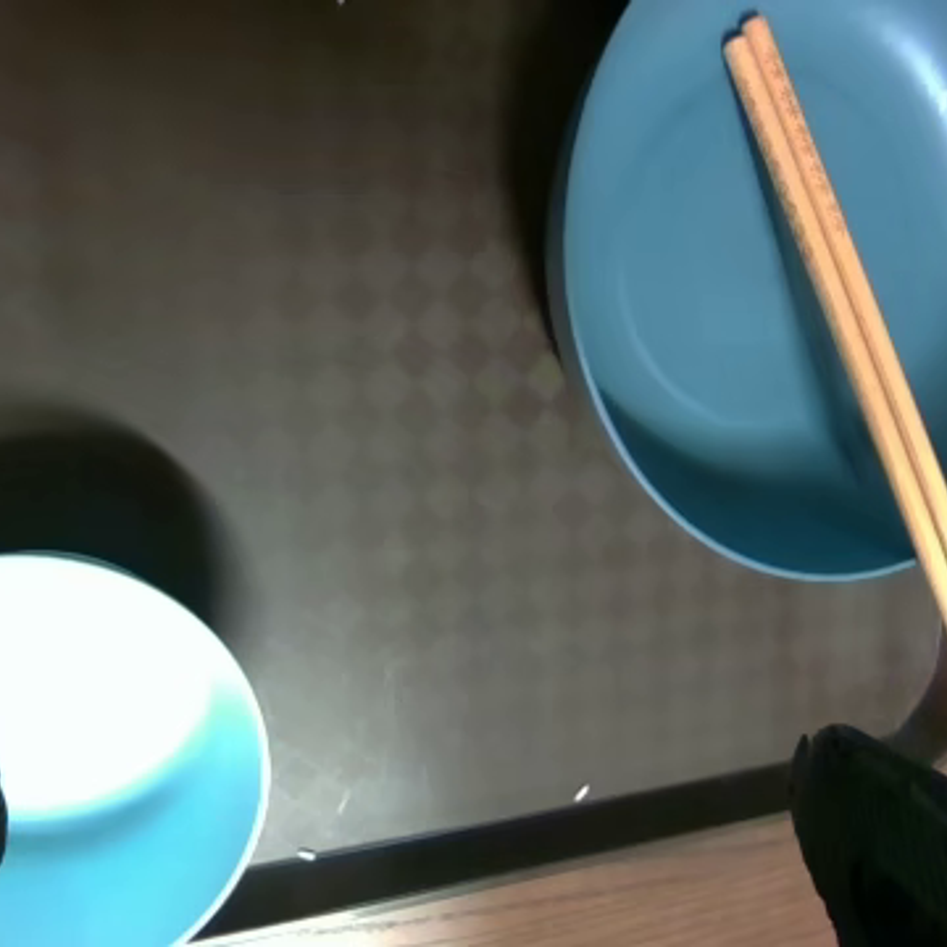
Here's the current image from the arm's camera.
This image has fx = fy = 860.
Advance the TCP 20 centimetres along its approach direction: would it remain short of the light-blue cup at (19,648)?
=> no
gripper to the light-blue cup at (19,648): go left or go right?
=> Easy: left.
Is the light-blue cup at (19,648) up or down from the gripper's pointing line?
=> Go down.
